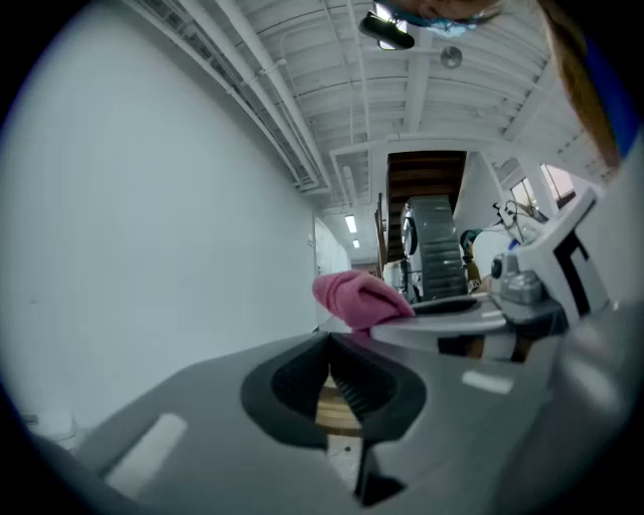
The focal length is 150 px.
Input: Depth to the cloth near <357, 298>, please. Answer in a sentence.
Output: Relative to the camera, the cloth near <357, 298> sits at a depth of 0.10 metres.
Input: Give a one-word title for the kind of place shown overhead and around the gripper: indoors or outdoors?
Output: Indoors
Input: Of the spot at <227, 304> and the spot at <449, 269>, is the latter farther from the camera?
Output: yes
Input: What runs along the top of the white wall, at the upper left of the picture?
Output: White pipes
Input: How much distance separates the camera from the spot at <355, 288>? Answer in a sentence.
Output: Along the camera's viewing axis, the spot at <355, 288> is 0.10 metres out.
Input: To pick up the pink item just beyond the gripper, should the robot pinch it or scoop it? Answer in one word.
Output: Pinch
